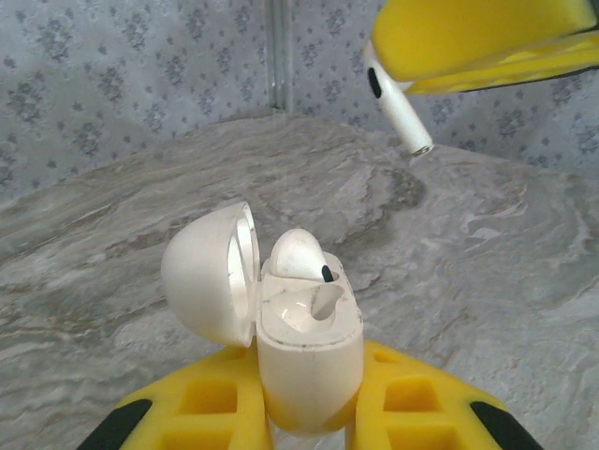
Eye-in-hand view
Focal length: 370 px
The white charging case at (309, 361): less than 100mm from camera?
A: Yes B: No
A
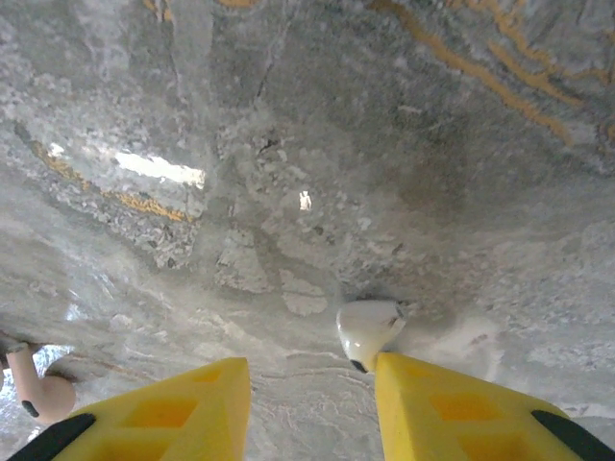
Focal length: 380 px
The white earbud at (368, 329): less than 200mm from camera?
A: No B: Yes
B
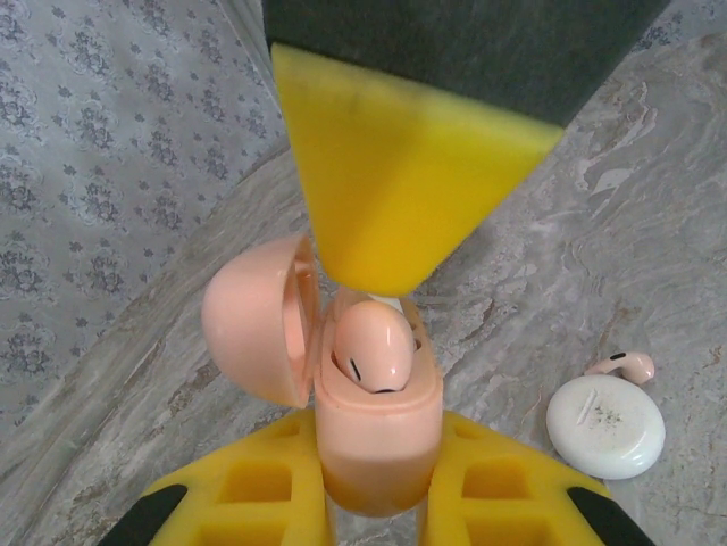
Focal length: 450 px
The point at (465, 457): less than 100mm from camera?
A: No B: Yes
B
